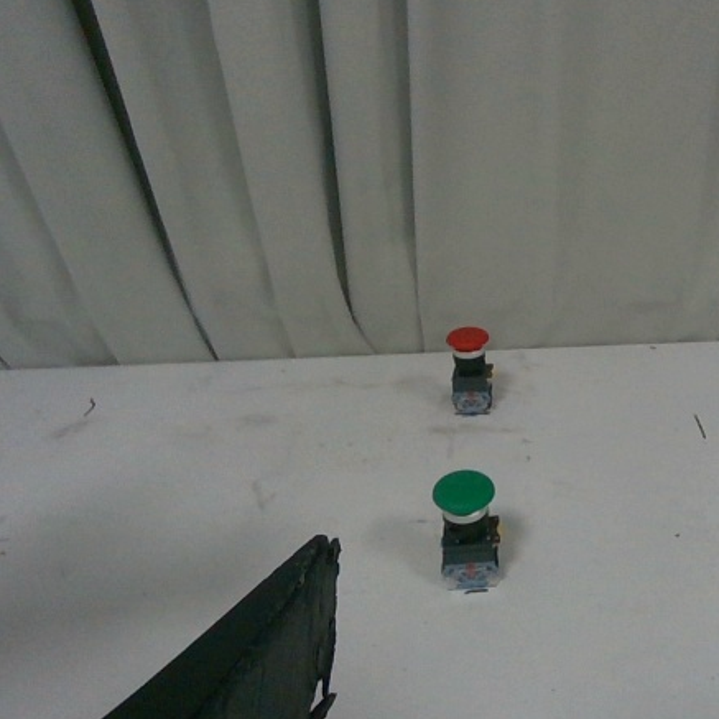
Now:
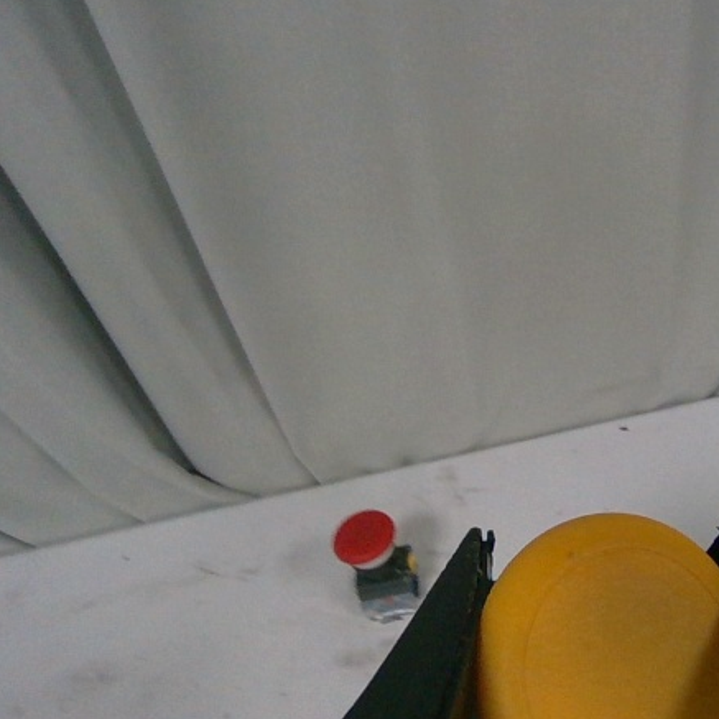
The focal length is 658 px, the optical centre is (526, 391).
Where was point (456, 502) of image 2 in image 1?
[524, 369]
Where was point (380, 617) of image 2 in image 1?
[463, 412]
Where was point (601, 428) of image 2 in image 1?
[635, 347]
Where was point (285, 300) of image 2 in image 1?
[452, 180]
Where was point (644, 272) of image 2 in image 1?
[679, 209]
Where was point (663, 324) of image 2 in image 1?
[689, 257]
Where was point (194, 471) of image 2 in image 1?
[351, 312]
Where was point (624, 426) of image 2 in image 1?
[653, 347]
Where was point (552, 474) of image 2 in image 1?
[595, 364]
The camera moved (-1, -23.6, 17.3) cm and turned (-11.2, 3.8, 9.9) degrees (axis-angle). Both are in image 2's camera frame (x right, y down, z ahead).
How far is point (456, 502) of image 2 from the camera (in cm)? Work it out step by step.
In image 1: (524, 369)
Lens distortion: small
With the camera's turn undone = (524, 369) rotated by (11.2, -3.8, -9.9) degrees = (465, 243)
Disparity in y = 243 - 502 = -259 px
Pixels from centre = 243 - 391 = -148 px
Depth = (focal length × move down - pixels from centre × move ahead) / disparity = (658 × (-23.6) - (-148) × 17.3) / (-259) = (-15528.8 - (-2560.4)) / (-259) = -12968.4 / (-259) = 50.1 cm
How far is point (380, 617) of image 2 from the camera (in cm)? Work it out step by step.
In image 1: (463, 412)
Lens distortion: small
With the camera's turn undone = (463, 412) rotated by (11.2, -3.8, -9.9) degrees = (411, 297)
Disparity in y = 297 - 617 = -320 px
Pixels from centre = 297 - 391 = -94 px
Depth = (focal length × move down - pixels from centre × move ahead) / disparity = (658 × (-23.6) - (-94) × 17.3) / (-320) = (-15528.8 - (-1626.2)) / (-320) = -13902.6 / (-320) = 43.4 cm
